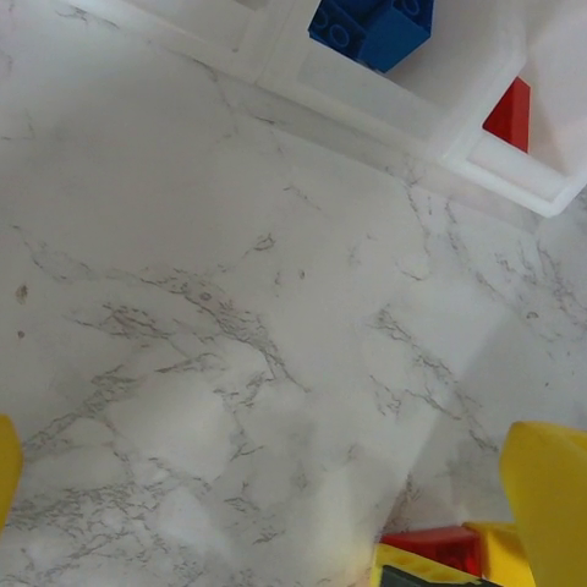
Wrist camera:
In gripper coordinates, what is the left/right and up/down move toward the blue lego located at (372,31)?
6.4 cm right, then 6.8 cm up
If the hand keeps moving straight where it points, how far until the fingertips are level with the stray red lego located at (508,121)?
26.8 cm
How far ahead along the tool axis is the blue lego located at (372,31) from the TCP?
24.8 cm
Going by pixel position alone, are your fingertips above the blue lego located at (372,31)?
no
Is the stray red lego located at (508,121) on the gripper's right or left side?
right
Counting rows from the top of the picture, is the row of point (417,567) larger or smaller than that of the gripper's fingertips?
larger
